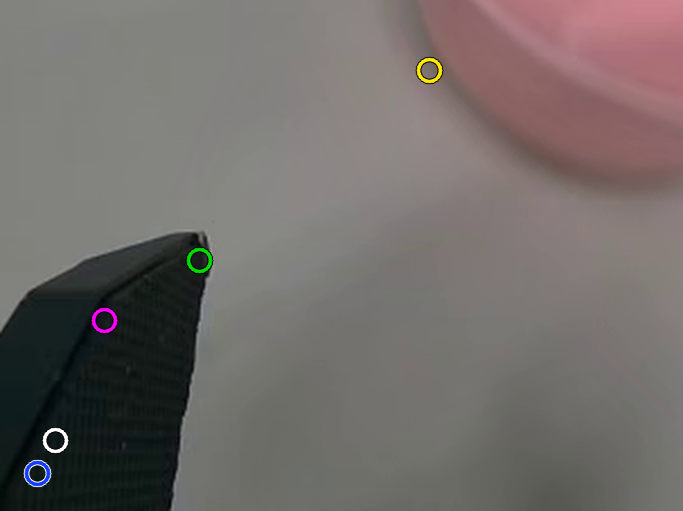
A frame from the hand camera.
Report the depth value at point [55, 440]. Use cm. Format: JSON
{"result_cm": 6.7}
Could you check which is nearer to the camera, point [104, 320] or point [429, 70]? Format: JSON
{"result": "point [104, 320]"}
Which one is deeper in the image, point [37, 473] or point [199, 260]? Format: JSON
{"result": "point [199, 260]"}
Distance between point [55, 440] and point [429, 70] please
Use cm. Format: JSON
{"result_cm": 22.2}
